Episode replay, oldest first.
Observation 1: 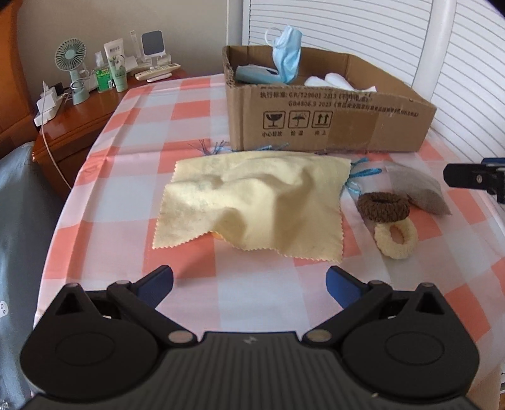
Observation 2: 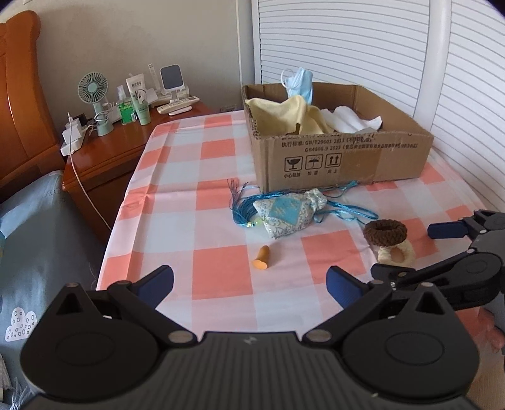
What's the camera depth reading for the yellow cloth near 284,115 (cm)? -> 32.2 centimeters
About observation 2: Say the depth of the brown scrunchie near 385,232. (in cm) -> 20.4 centimeters
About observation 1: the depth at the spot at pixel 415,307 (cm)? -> 6.4 centimeters
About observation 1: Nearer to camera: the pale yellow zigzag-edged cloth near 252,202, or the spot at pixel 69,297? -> the spot at pixel 69,297
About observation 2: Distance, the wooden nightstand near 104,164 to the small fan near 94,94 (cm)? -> 27.2 centimeters
